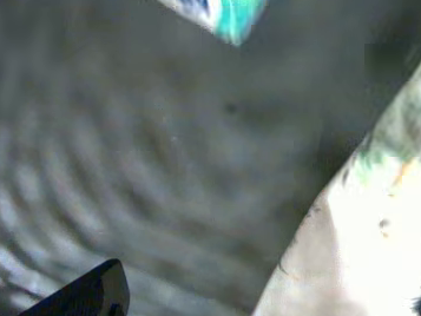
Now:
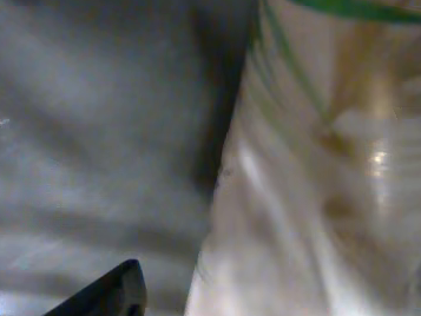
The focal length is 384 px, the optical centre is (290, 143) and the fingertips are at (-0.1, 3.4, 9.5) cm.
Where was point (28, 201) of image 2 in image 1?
[180, 209]
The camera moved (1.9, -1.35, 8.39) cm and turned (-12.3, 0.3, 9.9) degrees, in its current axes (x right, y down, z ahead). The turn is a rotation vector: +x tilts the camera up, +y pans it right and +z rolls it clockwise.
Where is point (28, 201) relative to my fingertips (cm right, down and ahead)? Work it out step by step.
In image 1: (180, 209)
Lens distortion: small
With the camera's turn undone = (180, 209) rotated by (12.3, -0.3, -9.9) degrees = (186, 144)
Disparity in x = 186 − 28 = 158 px
Pixels from centre = 186 − 290 = -104 px
Depth = (focal length × move right − pixels from centre × move ahead) / disparity = (384 × 1.9 − (-104) × 8.39) / 158 = (729.6 − (-872.56)) / 158 = 1602.16 / 158 = 10.1 cm
Right of the camera = (x − centre x) × depth / focal length = (28 − 290) × 10.1 / 384 = -6.9 cm
Down from the camera = (y − centre y) × depth / focal length = (201 − 143) × 10.1 / 384 = 1.5 cm
Offset = (right, down, depth) − fingertips = (-6.9, 1.5, 10.1) − (-0.1, 3.4, 9.5) = (-6.8, -1.9, 0.6) cm
Would the fingertips close on that exact spot? no
